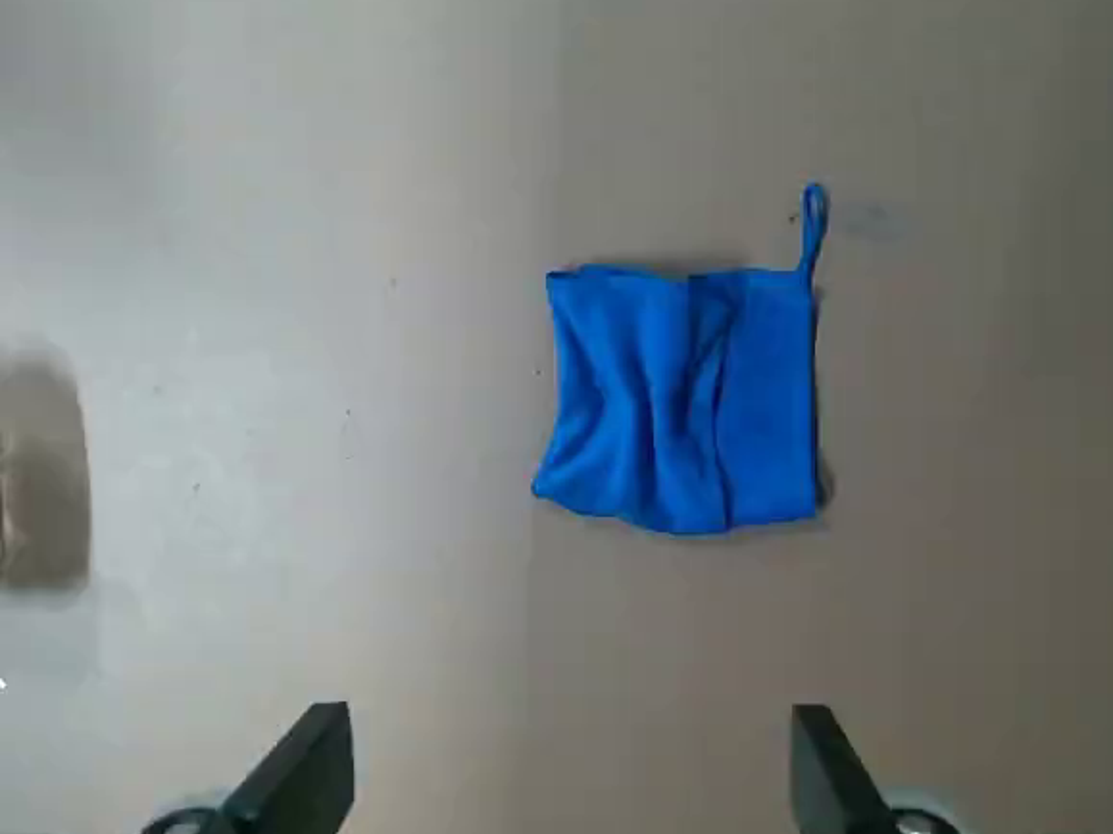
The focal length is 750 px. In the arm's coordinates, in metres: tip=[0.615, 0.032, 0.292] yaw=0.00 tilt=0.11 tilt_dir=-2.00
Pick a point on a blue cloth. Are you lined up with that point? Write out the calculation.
Blue cloth: pixel (685, 427)
Where the gripper would land: (624, 447)
Gap right in the image ≈ 0.034 m
Gap up in the image ≈ 0.011 m
Image right, in the arm's axes = (cos(yaw), sin(yaw)) = (cos(0.00), sin(0.00)) = (1.000, 0.000)
Image up, in the arm's axes = (-sin(yaw), cos(yaw)) = (0.000, 1.000)
Move = gap right × image right + gap up × image up = 0.034 × (1.000, 0.000) + 0.011 × (0.000, 1.000) = (0.034, 0.011) m
Target = tip + move = (0.615, 0.032) + (0.034, 0.011) = (0.649, 0.043) m
Distance to move = √(0.034² + 0.011²) = 0.036 m
Lined up (within 0.02 m)? 0.036 ≥ 0.02, so no
